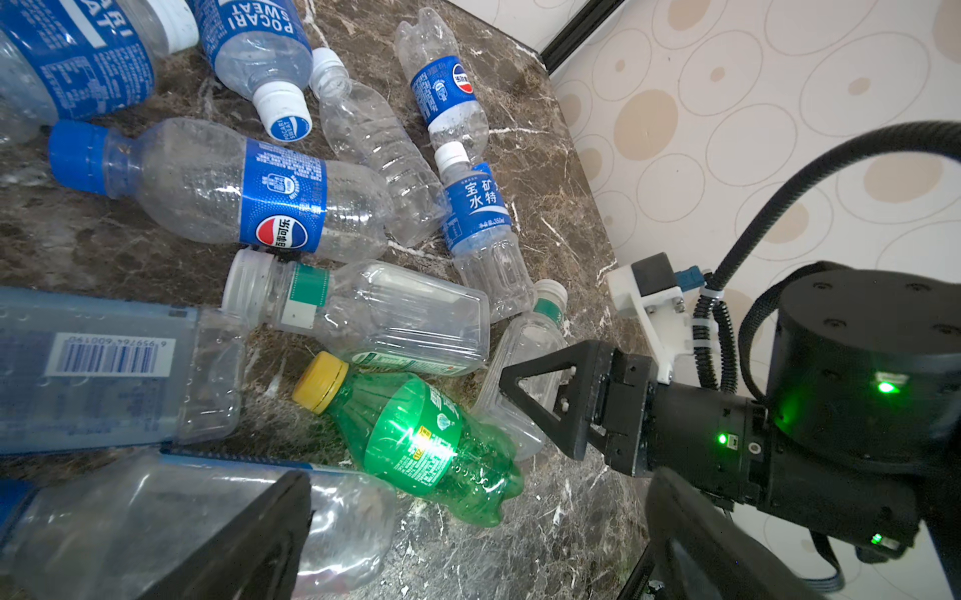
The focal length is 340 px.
hand lateral shift for the yellow cap seen at x=322, y=383 ... 3 inches to the left.
distance camera to the yellow cap seen at x=322, y=383 ... 7 inches.
